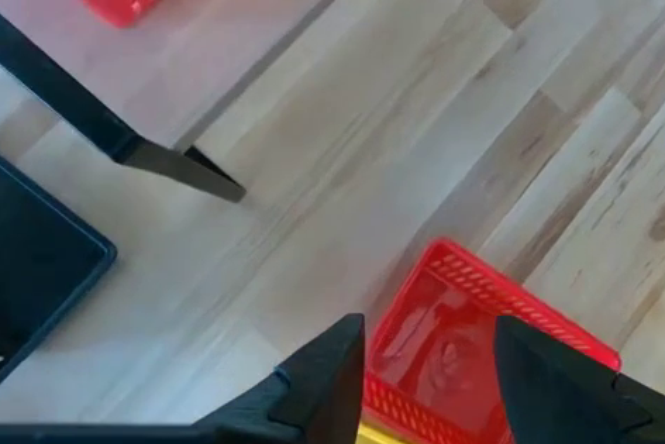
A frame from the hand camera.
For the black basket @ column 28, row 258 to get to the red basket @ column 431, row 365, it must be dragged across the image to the right.
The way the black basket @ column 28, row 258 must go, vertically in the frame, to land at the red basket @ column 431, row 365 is down.
